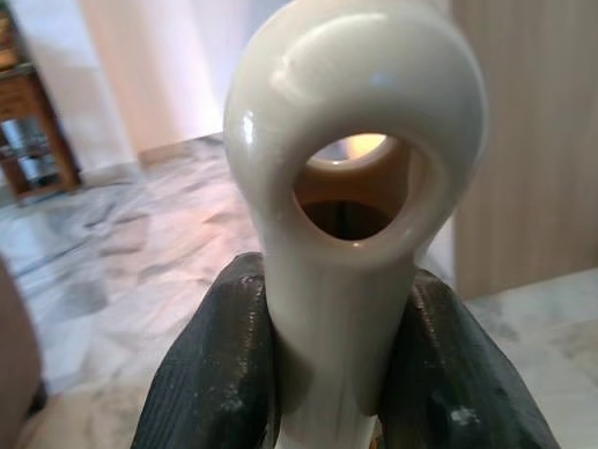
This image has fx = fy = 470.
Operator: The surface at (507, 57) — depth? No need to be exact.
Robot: Approximately 97 cm.
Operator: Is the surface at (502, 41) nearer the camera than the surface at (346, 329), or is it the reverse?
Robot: The surface at (346, 329) is closer to the camera.
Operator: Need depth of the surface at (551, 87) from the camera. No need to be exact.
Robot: Roughly 102 cm from the viewpoint.
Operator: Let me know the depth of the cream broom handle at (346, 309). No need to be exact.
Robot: Close to 6 cm.
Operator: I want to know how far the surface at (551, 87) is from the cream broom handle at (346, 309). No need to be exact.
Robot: 113 cm or so.
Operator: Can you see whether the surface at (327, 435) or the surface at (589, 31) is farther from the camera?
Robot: The surface at (589, 31) lies farther out.
